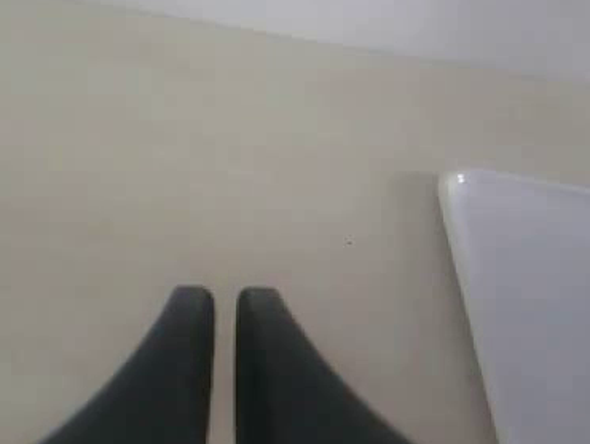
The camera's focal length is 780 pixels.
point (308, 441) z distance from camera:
7.6 centimetres
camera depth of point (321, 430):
7.9 centimetres
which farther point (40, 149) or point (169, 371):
point (40, 149)
